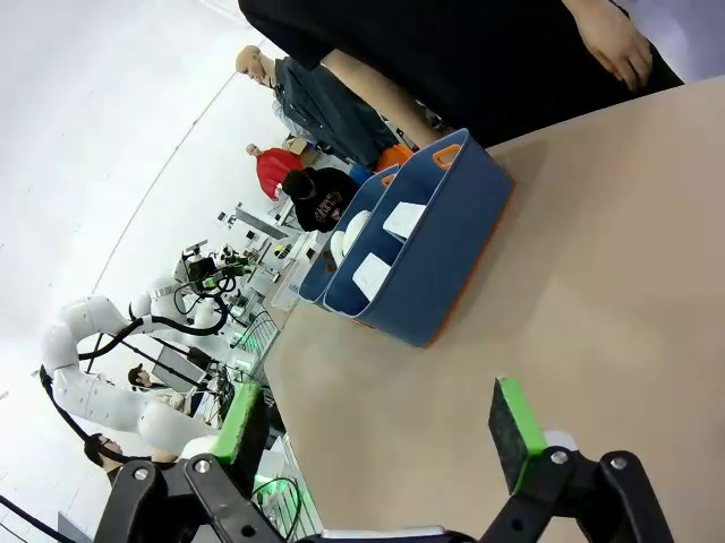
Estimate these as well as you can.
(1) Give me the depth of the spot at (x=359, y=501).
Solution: roughly 0.408 m
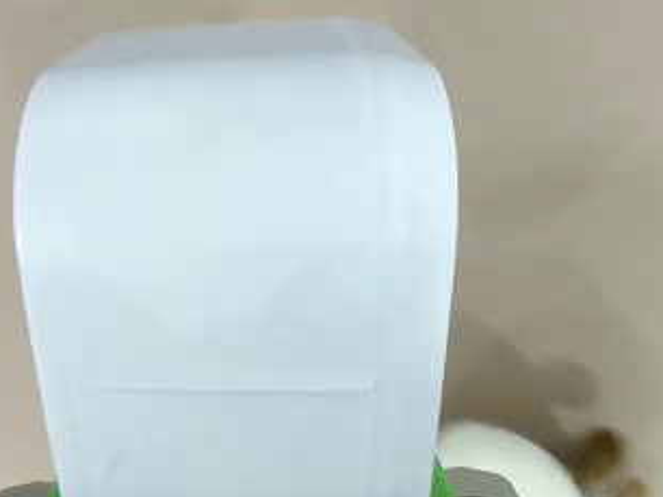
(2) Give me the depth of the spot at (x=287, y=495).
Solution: roughly 0.090 m
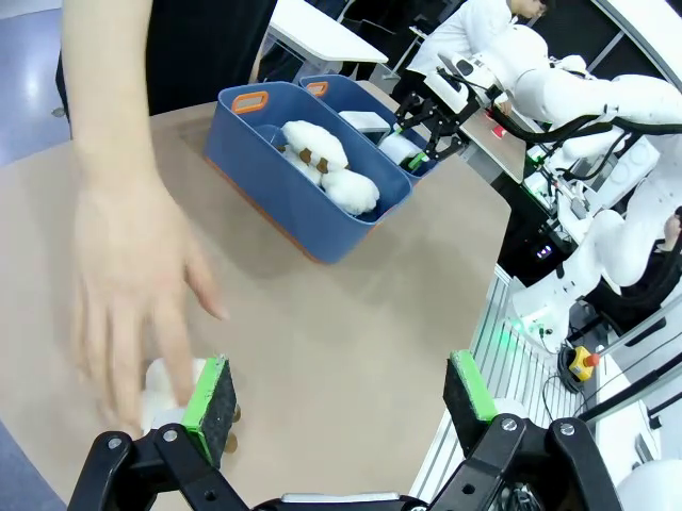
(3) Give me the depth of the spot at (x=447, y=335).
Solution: roughly 0.558 m
